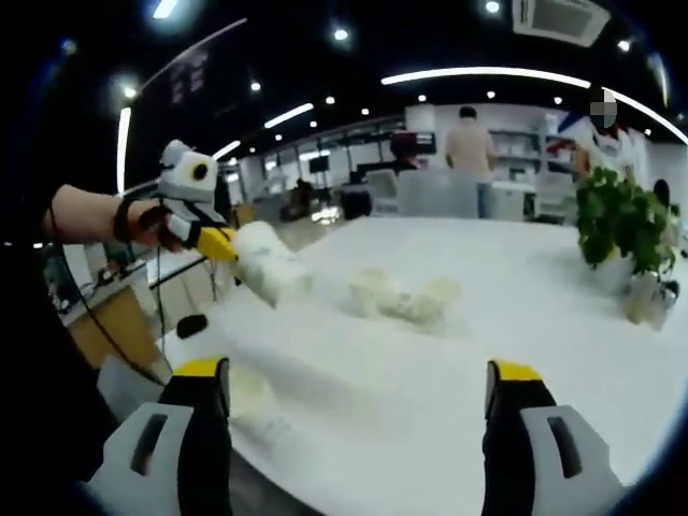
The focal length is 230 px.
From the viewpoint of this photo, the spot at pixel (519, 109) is 299.4 centimetres away.
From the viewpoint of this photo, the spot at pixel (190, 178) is 21.6 centimetres away.
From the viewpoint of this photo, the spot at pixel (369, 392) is 28.4 centimetres away.
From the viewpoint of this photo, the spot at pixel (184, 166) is 20.5 centimetres away.
